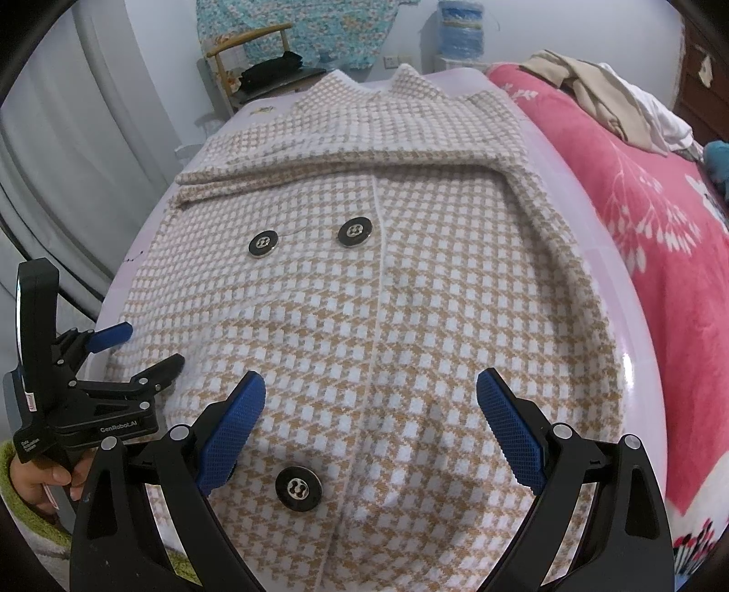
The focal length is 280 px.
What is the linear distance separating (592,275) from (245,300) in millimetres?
235

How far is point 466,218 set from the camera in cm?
21.2

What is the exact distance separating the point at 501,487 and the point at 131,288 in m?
0.37

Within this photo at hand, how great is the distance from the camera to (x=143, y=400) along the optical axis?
0.13m

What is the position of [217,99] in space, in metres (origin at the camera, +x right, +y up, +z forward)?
(-0.997, 1.285, 1.259)

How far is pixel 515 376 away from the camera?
145 mm

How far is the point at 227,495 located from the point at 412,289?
0.591 feet

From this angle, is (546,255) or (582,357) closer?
(582,357)

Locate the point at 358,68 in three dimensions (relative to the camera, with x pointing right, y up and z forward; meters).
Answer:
(-0.078, 1.362, 1.246)

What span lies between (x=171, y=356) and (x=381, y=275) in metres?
0.17

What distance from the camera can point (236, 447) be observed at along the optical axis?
0.08 metres

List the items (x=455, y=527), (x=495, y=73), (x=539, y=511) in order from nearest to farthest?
(x=539, y=511), (x=455, y=527), (x=495, y=73)

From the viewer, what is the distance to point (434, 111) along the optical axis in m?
0.29

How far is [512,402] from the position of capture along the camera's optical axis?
0.271ft

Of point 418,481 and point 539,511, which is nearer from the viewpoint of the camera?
point 539,511

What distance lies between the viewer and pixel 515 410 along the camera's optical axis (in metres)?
0.08

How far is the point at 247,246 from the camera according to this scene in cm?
22.6
